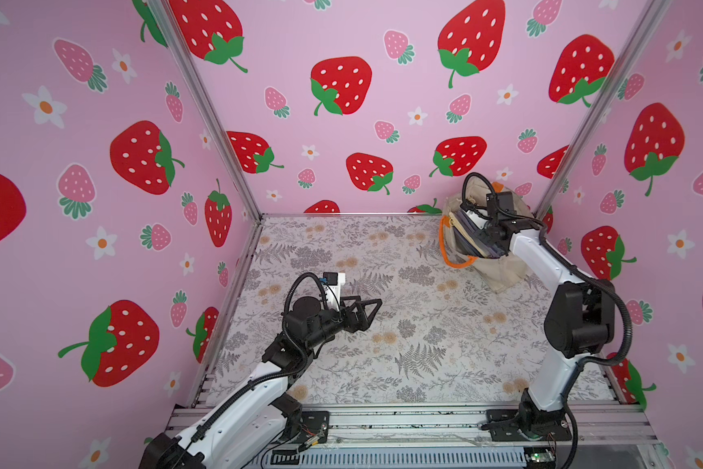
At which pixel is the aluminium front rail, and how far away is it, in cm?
(600, 437), 74.5 cm
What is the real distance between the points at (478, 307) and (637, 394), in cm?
45.2
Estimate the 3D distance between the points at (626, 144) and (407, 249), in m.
0.726
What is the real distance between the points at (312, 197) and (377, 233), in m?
0.302
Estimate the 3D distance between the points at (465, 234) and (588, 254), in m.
0.429
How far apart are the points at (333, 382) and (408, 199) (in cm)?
73.5
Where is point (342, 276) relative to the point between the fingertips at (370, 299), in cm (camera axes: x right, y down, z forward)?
-6.5, -6.5, -5.9
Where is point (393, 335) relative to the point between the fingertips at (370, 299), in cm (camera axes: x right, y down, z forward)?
6.6, 13.9, 14.3
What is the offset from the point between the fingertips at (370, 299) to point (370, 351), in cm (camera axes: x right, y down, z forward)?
-0.5, 17.6, 11.4
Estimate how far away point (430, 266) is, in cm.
107.9
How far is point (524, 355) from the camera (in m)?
0.875
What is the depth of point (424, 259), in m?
1.102
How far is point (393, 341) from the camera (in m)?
0.902
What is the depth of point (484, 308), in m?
0.970
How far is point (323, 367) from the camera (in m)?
0.856
